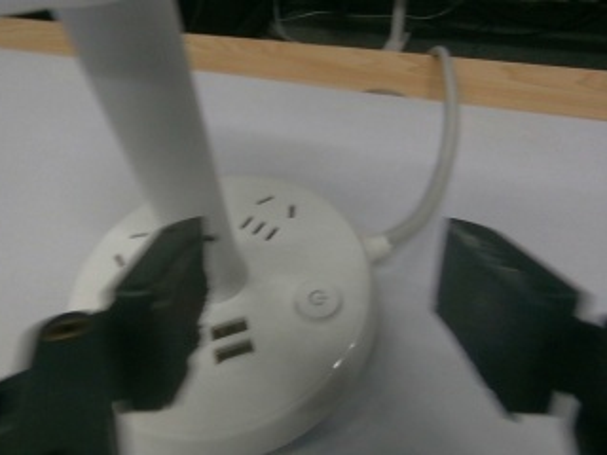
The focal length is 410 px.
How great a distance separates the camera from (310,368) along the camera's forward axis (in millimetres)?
132

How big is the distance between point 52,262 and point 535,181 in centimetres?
25.5

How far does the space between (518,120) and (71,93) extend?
0.317 metres

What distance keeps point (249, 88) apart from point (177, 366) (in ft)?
0.857

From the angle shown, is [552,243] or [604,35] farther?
[604,35]

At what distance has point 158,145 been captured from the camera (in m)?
0.099

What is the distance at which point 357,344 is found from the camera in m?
0.140

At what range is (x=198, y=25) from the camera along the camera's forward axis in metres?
1.397

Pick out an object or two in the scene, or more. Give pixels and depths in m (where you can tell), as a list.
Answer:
- round power button (317,302): 0.146 m
- white cable (444,163)

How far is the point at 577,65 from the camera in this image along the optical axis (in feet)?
4.580

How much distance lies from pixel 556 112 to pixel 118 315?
0.324 metres

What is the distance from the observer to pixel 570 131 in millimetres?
248

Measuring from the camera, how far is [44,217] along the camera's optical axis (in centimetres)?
22.3

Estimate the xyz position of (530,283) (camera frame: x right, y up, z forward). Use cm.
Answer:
(3.8, -0.9, 7.2)

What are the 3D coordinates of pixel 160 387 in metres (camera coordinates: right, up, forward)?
(-0.024, -0.027, 0.068)

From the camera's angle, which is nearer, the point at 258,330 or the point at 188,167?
the point at 188,167

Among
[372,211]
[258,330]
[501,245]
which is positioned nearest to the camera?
[501,245]

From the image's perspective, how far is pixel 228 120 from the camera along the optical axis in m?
0.274
